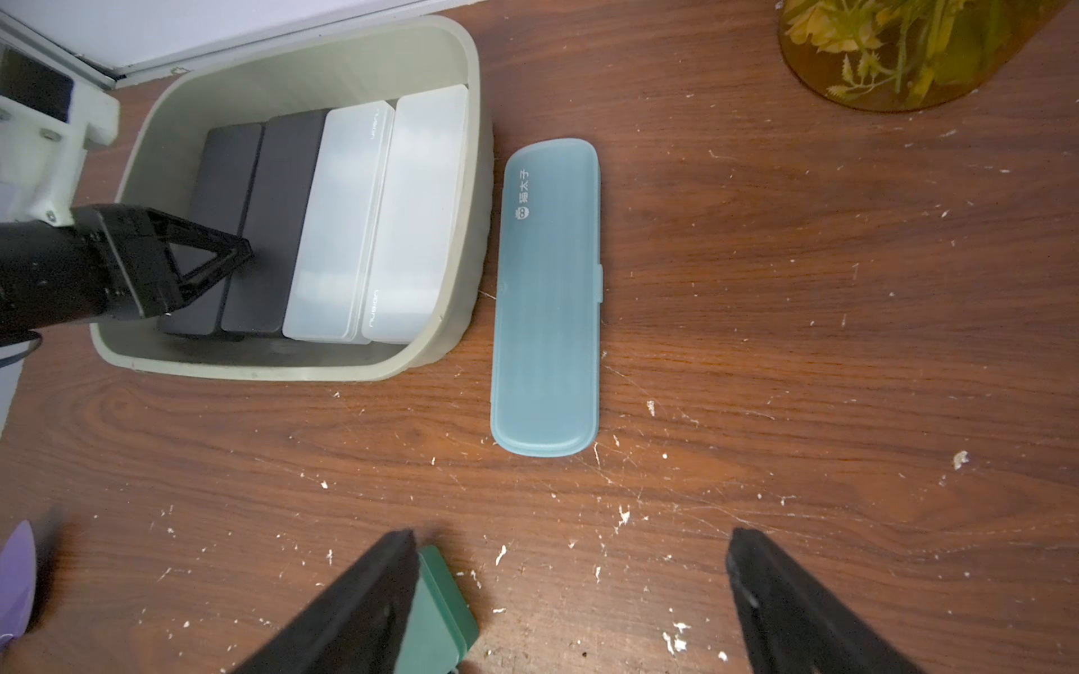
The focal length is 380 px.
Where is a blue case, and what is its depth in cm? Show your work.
Position in the image: (545, 373)
Opposite edges: (543, 457), (553, 140)
Span in pixels = √((553 - 543)² + (457 - 140)²) = 317 px
Real span ≈ 21.5 cm
Distance = focal length × real span / span in pixels = 380 × 21.5 / 317 = 25.8 cm
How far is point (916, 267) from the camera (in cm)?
22.9
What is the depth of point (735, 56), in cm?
28.4
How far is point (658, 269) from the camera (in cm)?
26.9
